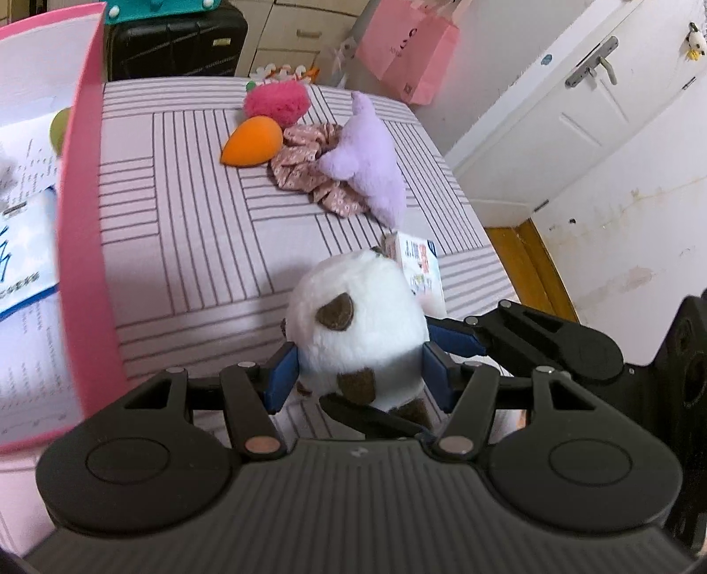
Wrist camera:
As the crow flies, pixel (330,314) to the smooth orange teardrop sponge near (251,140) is 0.171 m.
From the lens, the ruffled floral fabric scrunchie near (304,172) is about 0.245 m away.
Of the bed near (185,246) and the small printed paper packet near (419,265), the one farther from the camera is the small printed paper packet.
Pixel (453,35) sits 0.658 m from the camera.
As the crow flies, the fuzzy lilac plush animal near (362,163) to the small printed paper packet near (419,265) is 0.096 m.
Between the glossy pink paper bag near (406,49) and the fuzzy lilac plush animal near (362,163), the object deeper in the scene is the glossy pink paper bag.
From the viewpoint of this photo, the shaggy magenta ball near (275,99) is 0.243 m away.
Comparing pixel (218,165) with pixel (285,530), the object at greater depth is pixel (218,165).
